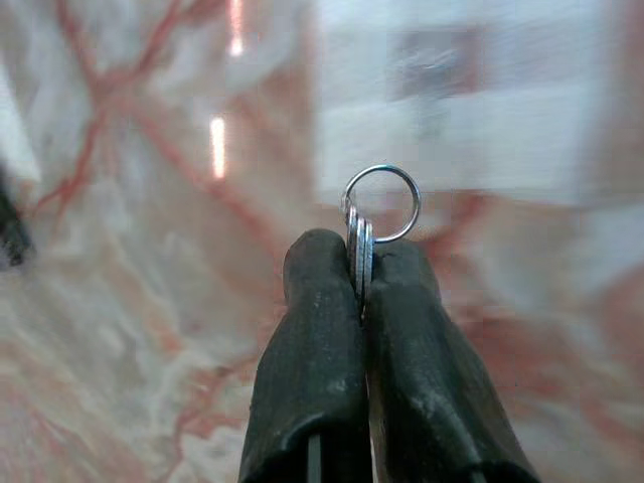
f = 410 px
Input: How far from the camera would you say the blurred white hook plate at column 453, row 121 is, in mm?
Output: 129 mm.
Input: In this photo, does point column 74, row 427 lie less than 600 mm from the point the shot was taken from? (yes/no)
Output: Yes.
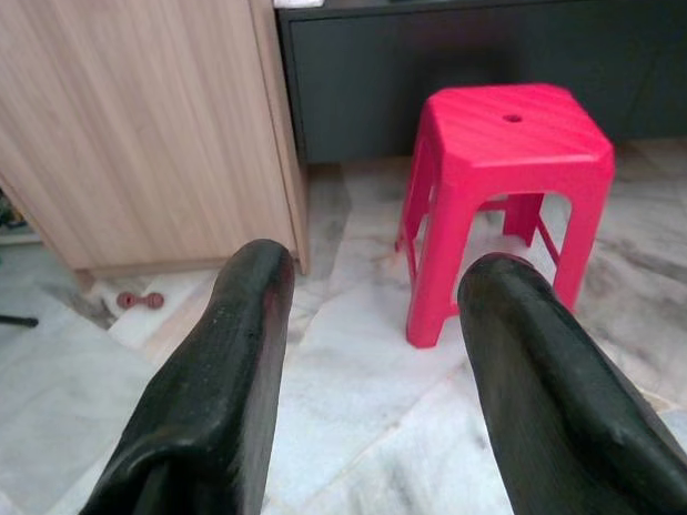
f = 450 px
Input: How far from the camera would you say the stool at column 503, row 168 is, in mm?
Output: 661 mm.
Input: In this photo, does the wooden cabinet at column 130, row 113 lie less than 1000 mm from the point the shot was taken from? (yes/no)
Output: Yes.
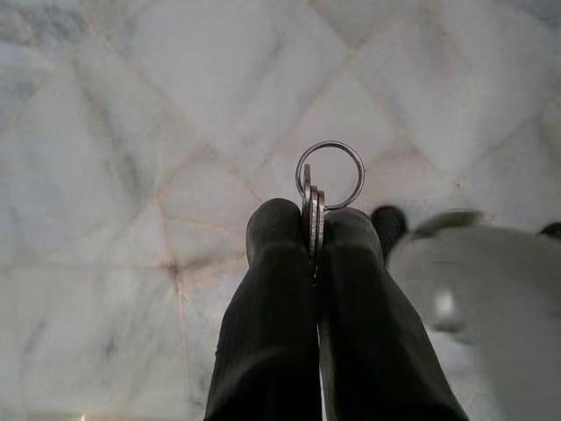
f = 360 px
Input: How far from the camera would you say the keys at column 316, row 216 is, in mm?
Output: 82 mm.
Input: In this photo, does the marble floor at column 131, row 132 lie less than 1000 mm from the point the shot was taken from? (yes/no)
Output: Yes.
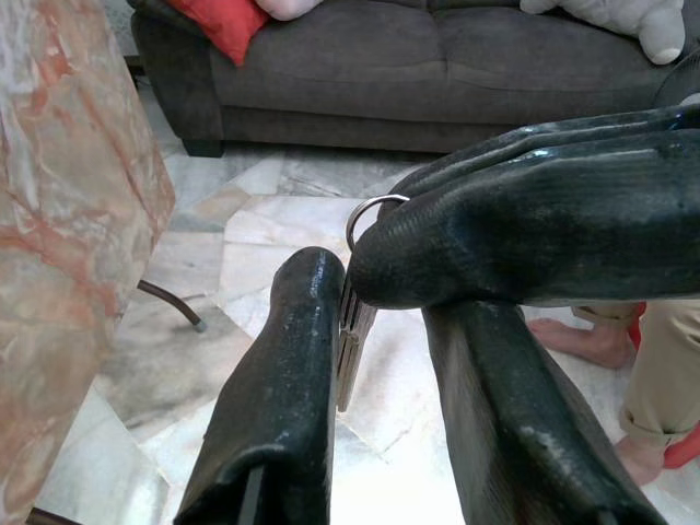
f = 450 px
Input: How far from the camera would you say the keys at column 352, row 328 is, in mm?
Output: 103 mm.
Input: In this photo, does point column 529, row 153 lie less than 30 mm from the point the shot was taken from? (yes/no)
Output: No.
